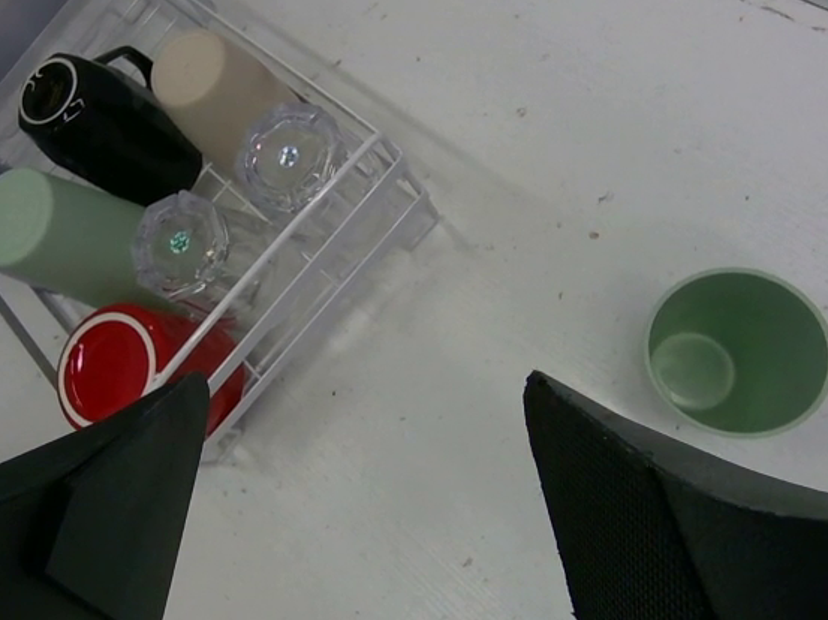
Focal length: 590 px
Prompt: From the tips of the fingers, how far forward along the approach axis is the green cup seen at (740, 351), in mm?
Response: 110 millimeters

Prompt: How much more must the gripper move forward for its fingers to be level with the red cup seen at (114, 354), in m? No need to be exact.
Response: 0.11 meters

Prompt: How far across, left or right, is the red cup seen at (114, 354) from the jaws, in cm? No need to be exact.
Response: left by 15 centimeters

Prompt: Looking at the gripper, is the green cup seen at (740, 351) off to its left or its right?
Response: right

